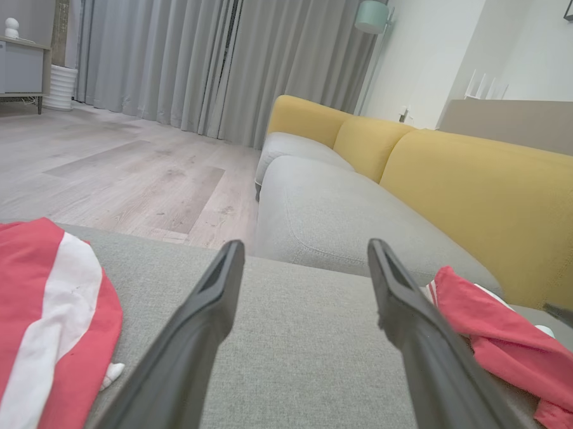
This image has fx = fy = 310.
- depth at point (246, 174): 238.7 centimeters
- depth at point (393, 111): 249.8 centimeters
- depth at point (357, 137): 221.3 centimeters
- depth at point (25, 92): 218.9 centimeters
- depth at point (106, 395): 19.3 centimeters
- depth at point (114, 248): 37.3 centimeters
